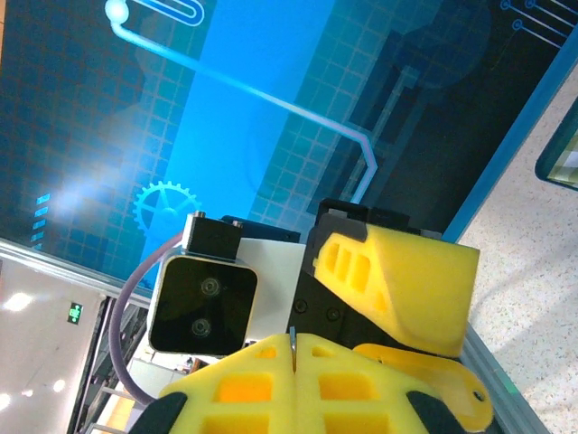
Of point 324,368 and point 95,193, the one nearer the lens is point 324,368.
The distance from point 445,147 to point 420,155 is 5.2 centimeters.
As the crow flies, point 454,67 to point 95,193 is 77.0 centimeters.
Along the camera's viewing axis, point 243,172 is 73.3 centimeters out.
